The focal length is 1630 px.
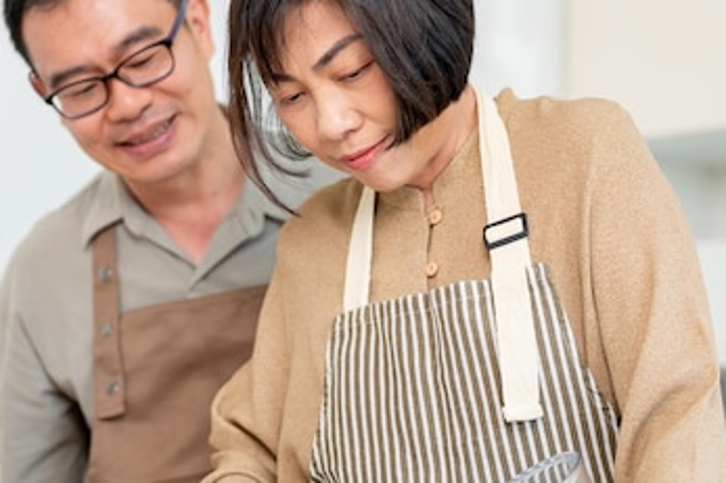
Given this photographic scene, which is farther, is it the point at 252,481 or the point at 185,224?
the point at 185,224

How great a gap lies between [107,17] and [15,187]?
84 centimetres

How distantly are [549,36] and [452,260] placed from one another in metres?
2.19

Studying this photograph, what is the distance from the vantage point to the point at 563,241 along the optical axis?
1.48 metres

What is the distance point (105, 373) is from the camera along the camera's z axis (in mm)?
2093

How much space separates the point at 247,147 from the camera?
5.37ft

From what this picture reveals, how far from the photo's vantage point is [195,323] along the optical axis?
2.08m

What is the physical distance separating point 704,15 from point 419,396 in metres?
2.11

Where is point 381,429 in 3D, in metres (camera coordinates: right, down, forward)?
(0.02, 0.18, 1.55)

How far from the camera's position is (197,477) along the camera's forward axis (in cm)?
206

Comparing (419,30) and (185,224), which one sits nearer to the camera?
(419,30)

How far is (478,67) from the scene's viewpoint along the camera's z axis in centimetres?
352

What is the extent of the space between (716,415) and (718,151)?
7.60 feet

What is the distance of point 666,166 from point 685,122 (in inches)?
8.4

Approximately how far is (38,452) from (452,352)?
842mm

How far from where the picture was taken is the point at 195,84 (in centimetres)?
207

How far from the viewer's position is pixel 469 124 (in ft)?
5.27

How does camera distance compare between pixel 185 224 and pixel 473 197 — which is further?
pixel 185 224

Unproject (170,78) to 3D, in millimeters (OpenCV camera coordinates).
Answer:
(-240, -203, 2030)

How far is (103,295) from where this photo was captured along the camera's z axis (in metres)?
2.12

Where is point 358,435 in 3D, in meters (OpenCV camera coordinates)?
(0.00, 0.19, 1.56)
